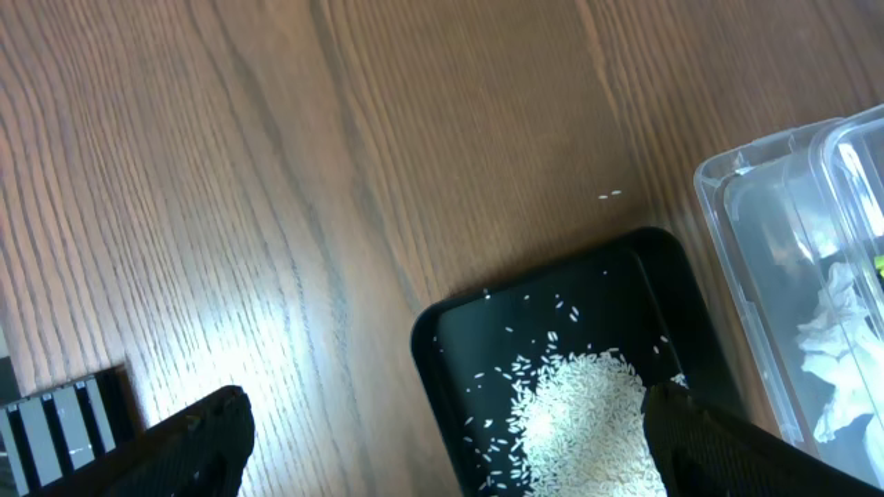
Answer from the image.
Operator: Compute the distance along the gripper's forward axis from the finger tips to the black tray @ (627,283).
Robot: About 20.8 cm
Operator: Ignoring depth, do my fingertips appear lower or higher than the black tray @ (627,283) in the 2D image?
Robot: Lower
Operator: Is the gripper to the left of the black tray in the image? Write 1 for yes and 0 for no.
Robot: 1
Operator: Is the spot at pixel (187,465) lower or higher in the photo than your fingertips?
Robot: Lower
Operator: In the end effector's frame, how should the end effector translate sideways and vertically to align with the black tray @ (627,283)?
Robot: 13.2 cm to the right, 9.1 cm down
